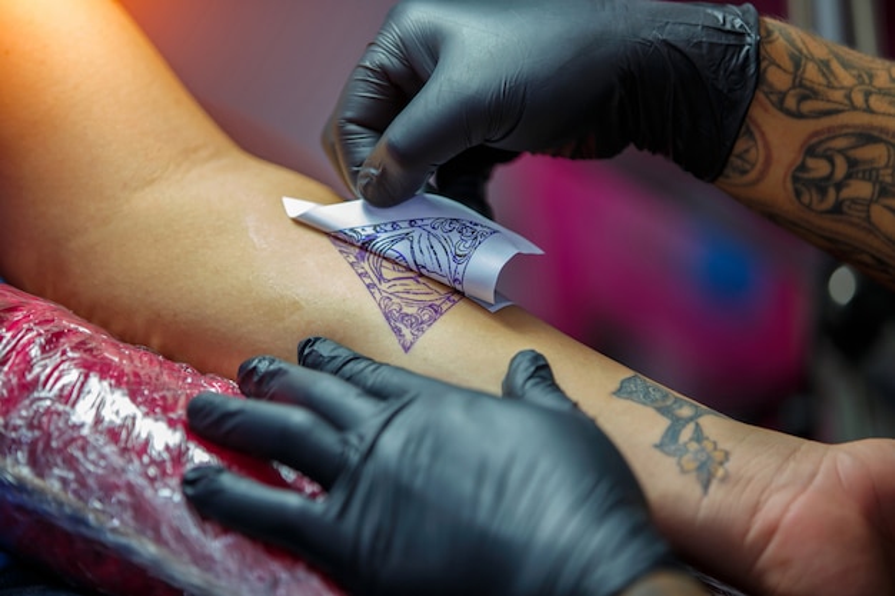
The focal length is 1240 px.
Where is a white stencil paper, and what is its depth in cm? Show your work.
Location: (423, 240)
Opposite edges: (283, 200), (541, 252)
Size in the image = √((541 − 283)² + (252 − 200)²) = 263 px
Real size ≈ 11.5 cm
Depth = focal length × real size / size in the image = 1240 × 11.5 / 263 = 54.2 cm
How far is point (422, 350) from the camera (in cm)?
52.7
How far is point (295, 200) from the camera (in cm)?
55.8
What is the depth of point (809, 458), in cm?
51.3
